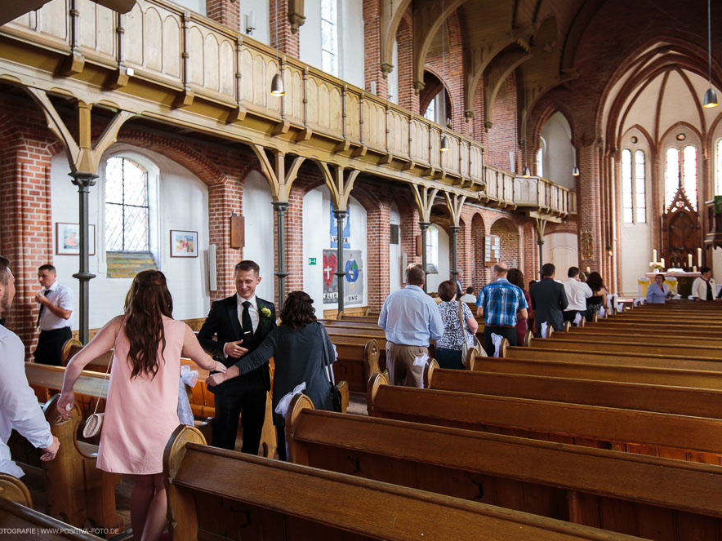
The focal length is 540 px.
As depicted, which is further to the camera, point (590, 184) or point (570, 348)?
point (590, 184)

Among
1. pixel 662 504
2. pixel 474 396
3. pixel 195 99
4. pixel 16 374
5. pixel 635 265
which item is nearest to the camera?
pixel 662 504

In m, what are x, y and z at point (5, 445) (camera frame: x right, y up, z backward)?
(-1.65, -0.81, -2.52)

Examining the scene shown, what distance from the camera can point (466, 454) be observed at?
2521 mm

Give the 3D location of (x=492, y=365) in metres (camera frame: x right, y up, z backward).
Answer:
(1.23, -0.89, -5.06)

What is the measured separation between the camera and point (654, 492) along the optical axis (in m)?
2.05

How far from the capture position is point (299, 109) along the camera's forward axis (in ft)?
33.3

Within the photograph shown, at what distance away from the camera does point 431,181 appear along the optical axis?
1502 cm

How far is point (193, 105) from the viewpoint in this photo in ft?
27.7

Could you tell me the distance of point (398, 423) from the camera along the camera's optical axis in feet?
9.14

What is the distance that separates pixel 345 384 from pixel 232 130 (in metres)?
6.31

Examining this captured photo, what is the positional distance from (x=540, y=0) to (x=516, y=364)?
53.0ft

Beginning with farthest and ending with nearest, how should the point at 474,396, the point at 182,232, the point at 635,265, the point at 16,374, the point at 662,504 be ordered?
1. the point at 635,265
2. the point at 182,232
3. the point at 474,396
4. the point at 16,374
5. the point at 662,504

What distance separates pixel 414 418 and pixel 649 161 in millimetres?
32052

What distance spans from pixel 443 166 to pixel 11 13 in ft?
39.6

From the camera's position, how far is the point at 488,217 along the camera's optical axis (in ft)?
68.6

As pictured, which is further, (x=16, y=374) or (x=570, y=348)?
(x=570, y=348)

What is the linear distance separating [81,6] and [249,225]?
5731mm

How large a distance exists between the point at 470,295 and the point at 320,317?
3.83 meters

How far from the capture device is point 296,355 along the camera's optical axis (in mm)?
3791

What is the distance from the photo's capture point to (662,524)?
2.09 metres

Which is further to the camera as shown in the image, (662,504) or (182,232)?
(182,232)

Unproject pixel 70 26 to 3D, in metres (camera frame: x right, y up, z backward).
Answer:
(-3.56, 2.99, -6.67)
